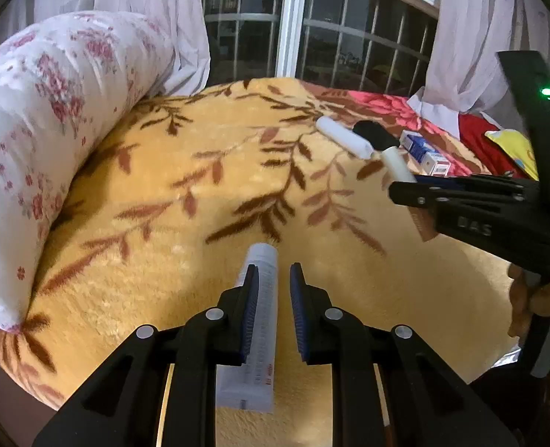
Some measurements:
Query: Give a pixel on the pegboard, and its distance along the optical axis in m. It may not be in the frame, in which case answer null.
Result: null
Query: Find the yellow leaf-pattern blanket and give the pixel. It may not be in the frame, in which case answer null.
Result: (185, 183)
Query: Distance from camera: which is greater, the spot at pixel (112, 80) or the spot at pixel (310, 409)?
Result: the spot at pixel (112, 80)
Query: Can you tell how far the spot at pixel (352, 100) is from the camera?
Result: about 0.537 m
